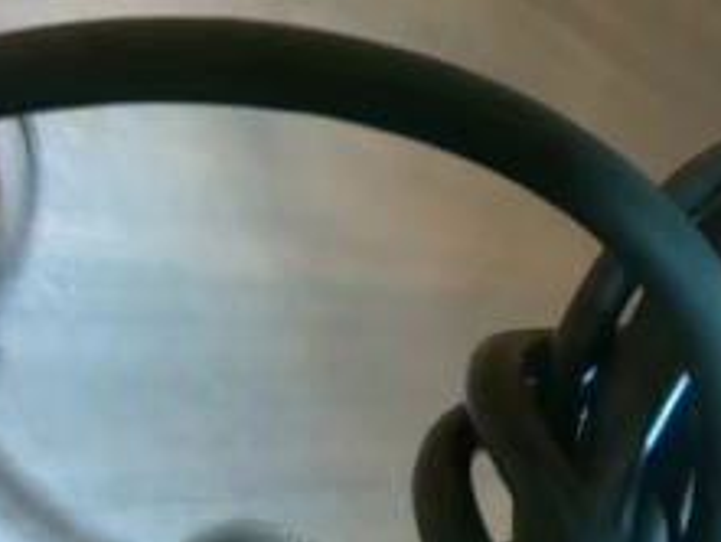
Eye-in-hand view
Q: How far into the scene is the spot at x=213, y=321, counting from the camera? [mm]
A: 393 mm.
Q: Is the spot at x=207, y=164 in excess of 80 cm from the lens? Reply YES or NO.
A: NO.
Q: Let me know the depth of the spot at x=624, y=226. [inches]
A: 2.9 in.
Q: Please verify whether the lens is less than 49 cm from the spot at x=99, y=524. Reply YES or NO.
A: YES.
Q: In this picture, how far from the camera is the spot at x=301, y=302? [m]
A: 0.426 m.
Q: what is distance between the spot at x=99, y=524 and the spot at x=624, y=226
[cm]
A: 32.7 cm.
